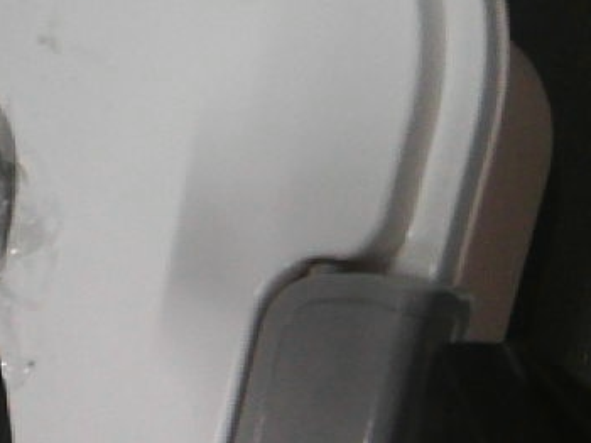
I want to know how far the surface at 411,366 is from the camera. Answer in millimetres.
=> 149
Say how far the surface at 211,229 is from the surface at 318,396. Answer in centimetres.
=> 4.0
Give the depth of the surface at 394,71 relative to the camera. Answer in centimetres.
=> 14.8
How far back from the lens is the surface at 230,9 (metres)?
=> 0.169
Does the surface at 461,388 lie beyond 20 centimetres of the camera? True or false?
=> false
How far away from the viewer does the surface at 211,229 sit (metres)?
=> 0.171
